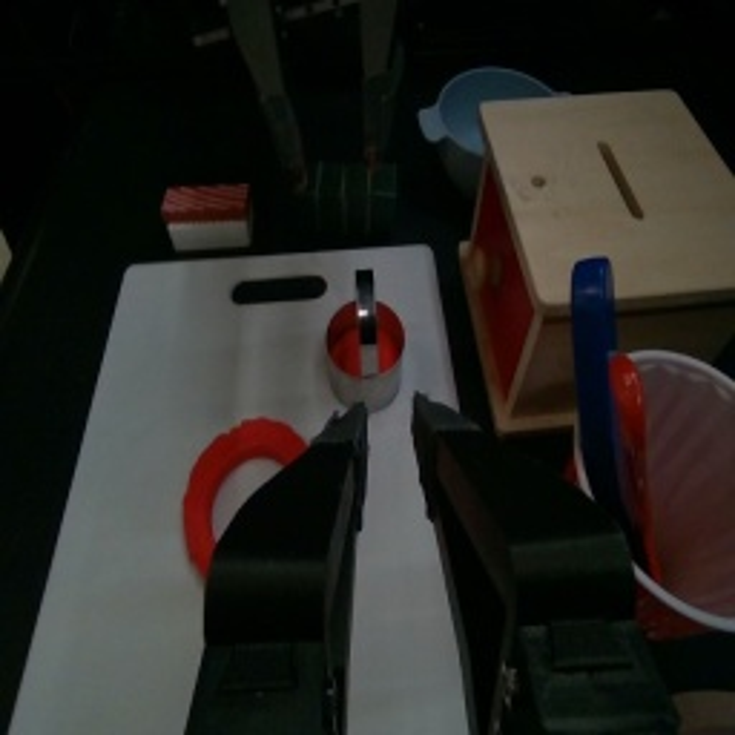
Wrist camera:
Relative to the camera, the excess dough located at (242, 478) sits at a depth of 30.3 centimetres.
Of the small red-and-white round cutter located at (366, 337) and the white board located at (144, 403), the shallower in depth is the small red-and-white round cutter.
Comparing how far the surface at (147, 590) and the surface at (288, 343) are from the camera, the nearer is the surface at (147, 590).
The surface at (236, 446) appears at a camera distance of 30.7 centimetres.
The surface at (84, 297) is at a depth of 38.0 centimetres.
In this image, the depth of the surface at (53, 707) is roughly 23.5 centimetres.
